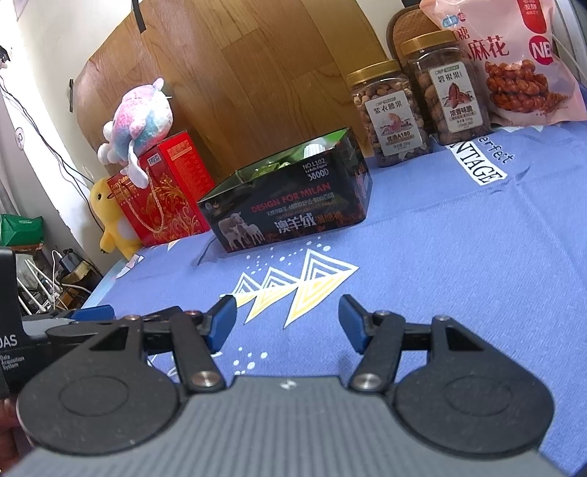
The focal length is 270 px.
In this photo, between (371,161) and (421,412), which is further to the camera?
(371,161)

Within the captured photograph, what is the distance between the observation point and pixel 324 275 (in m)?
0.237

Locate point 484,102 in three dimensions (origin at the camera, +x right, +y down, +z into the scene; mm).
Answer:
(287, -191, 282)

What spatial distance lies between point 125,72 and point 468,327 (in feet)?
2.424

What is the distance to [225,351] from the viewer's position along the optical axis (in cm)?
21.4

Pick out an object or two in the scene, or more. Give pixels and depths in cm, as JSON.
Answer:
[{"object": "red biscuit gift box", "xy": [165, 191], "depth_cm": 48.9}, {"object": "dark open tin box", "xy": [290, 217], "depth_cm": 30.8}]

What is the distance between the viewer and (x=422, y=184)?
281mm

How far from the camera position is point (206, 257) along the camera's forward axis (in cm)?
39.0

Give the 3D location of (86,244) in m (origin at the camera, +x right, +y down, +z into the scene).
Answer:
(-0.624, 0.028, 0.692)

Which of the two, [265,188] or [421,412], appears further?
[265,188]

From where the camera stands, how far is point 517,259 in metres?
0.137

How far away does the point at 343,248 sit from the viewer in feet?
0.840

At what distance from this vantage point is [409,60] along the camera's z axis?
1.021 ft

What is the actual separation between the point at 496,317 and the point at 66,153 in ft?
3.427

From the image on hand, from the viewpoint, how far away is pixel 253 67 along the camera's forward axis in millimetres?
437

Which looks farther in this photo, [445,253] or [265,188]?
[265,188]

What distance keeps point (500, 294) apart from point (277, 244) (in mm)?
246

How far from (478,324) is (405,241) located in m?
0.106
